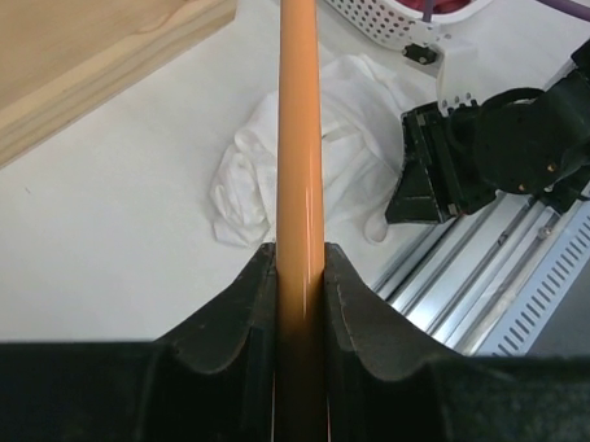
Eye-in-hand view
Query: what is distance of the surface at (x=169, y=138) to the camera
Use millimetres. Tell me briefly.
Result: I'd say 495mm.
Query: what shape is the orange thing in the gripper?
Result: It's a long, straight, narrow rod shape.
Query: Work out how far the bar at (x=300, y=109) is from the camera's viewpoint. Use millimetres. Tell me briefly.
Result: Roughly 134mm.
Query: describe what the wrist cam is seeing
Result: A gripper with dark jaws holds a long orange stick over a white surface with a crumpled white cloth, a wooden piece at the upper left, and a black mechanical part and metal rails on the right.
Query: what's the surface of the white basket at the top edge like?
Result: Perforated with small holes
